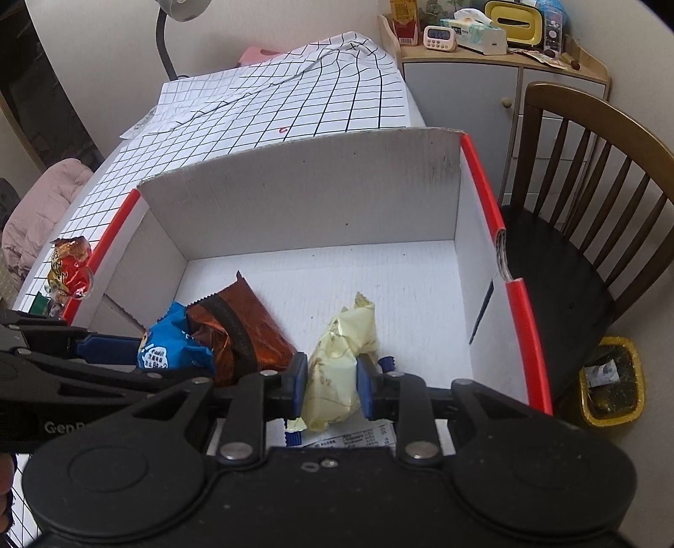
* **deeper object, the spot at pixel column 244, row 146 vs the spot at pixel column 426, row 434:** the spot at pixel column 244, row 146
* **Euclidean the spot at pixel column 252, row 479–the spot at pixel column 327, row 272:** 8.9 inches
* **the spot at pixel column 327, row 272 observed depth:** 10.6 inches
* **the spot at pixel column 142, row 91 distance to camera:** 33.7 inches
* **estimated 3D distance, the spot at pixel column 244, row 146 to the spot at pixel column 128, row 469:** 19.4 inches
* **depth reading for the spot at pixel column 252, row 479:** 1.9 inches
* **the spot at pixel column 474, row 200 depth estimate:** 6.6 inches
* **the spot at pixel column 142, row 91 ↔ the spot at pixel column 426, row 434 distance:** 52.3 inches
